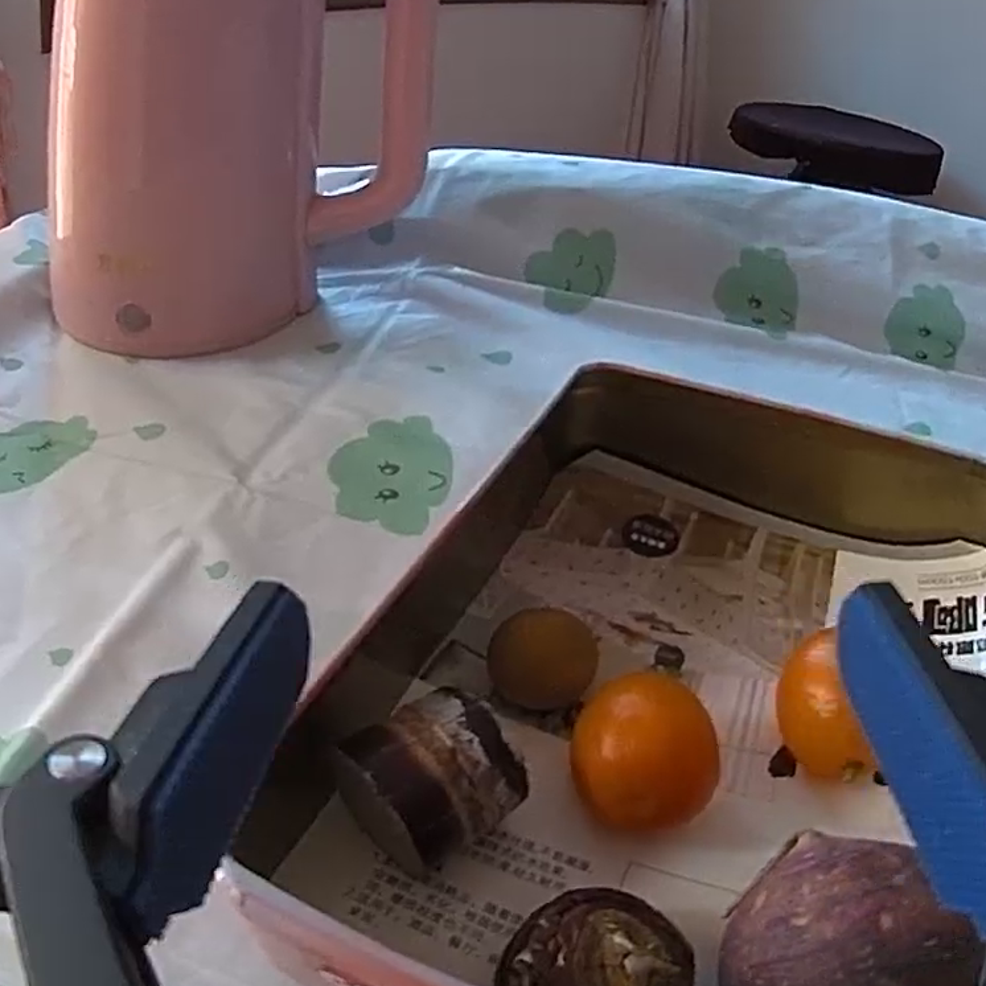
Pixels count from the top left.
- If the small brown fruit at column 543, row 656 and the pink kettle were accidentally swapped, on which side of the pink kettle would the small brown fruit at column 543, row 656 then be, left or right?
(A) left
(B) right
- A
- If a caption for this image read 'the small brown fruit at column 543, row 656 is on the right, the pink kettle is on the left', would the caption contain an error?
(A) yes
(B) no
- B
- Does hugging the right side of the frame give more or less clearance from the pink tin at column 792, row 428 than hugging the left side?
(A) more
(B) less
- B
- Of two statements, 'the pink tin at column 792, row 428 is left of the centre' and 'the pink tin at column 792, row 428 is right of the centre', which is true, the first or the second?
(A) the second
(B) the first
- A
